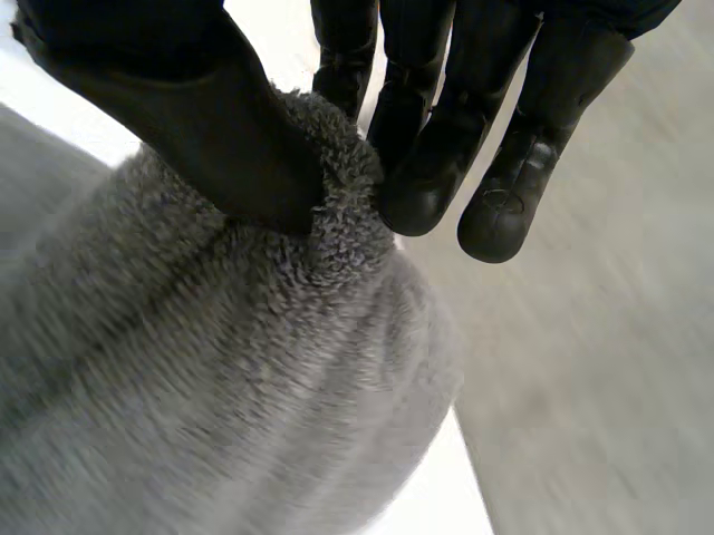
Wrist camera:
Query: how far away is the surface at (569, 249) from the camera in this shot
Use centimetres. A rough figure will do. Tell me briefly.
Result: It's 60 centimeters away.
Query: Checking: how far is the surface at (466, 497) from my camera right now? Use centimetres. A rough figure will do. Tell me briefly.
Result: 53 centimeters.
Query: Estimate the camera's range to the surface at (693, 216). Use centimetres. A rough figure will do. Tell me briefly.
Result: Close to 53 centimeters.
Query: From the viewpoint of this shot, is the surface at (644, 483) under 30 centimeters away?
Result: nope
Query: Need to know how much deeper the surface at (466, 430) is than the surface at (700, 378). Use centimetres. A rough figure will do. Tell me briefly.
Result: By about 12 centimeters.
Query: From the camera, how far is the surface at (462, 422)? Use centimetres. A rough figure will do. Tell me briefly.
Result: That's 61 centimeters.
